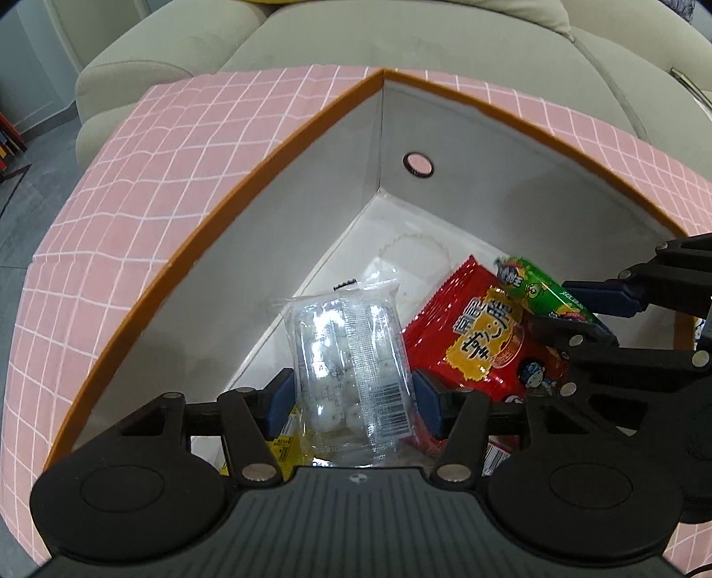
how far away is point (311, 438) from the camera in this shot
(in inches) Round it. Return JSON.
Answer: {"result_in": 5}
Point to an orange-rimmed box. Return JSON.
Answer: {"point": [222, 213]}
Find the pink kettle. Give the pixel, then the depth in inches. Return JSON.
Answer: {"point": null, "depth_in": null}
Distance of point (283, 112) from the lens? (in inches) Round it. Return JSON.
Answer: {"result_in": 12}
